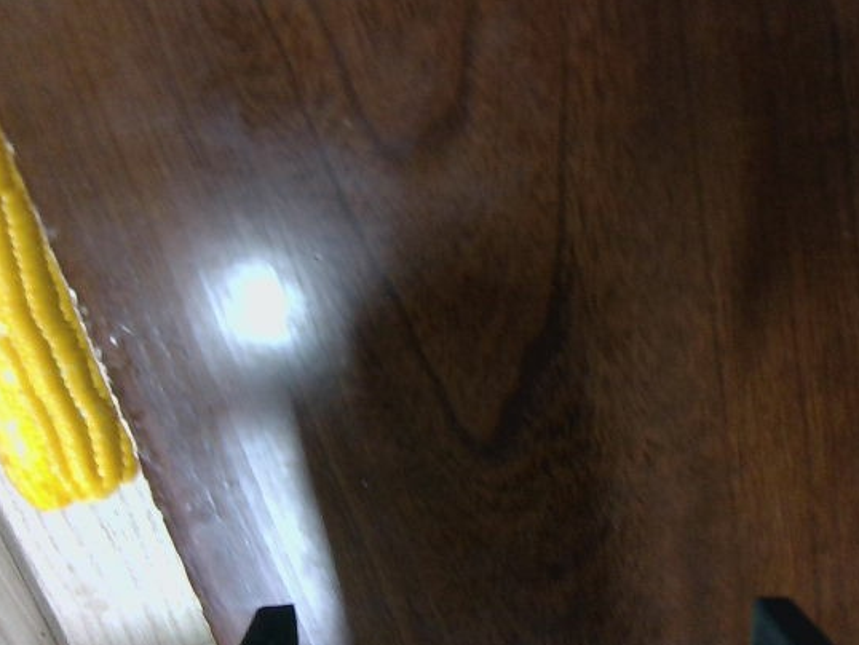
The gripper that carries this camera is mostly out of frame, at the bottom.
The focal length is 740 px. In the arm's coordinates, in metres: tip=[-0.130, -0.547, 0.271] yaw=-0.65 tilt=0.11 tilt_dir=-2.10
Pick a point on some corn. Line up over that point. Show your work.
Corn: pixel (32, 372)
Where the gripper would land: (499, 492)
Error right in the image ≈ -0.164 m
Error up in the image ≈ 0.030 m
Image right, in the arm's axes = (cos(yaw), sin(yaw)) = (cos(-0.65), sin(-0.65)) = (0.796, -0.605)
Image up, in the arm's axes = (-sin(yaw), cos(yaw)) = (0.605, 0.796)
Move = error right · image right + error up · image up = -0.164 · (0.796, -0.605) + 0.030 · (0.605, 0.796) = (-0.112, 0.123) m
Target = tip + move = (-0.130, -0.547) + (-0.112, 0.123) = (-0.242, -0.424) m
Distance to move = √((-0.112)² + 0.123²) = 0.166 m
Lined up before the move (within 0.02 m)? 0.166 ≥ 0.02, so no
